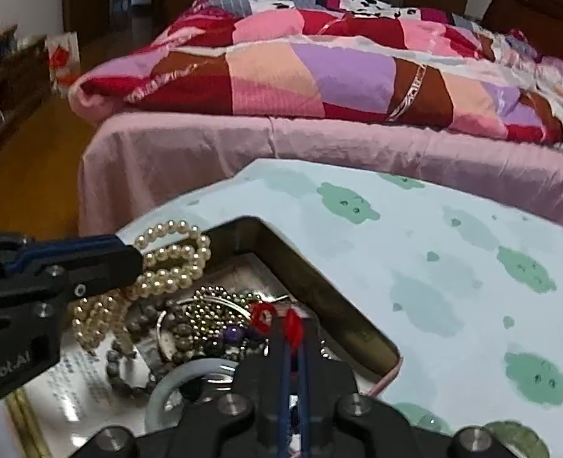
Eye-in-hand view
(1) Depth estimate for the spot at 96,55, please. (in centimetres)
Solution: About 274.4 centimeters.
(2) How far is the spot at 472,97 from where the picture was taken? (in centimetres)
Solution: About 92.2 centimeters.
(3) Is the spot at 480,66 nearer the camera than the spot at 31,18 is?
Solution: Yes.
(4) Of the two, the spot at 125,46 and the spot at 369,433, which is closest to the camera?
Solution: The spot at 369,433.
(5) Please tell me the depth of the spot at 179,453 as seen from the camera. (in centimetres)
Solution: About 6.2 centimeters.
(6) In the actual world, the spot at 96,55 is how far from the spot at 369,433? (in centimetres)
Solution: About 345.1 centimeters.
